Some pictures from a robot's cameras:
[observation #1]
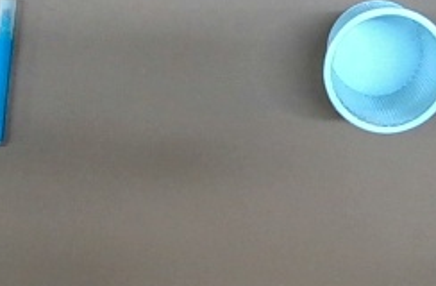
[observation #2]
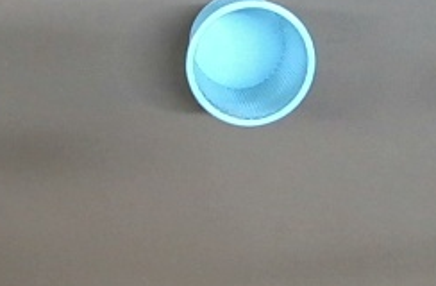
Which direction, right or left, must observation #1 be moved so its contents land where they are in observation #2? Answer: left
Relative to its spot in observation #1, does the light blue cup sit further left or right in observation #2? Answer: left
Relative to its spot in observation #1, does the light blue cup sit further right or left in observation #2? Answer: left
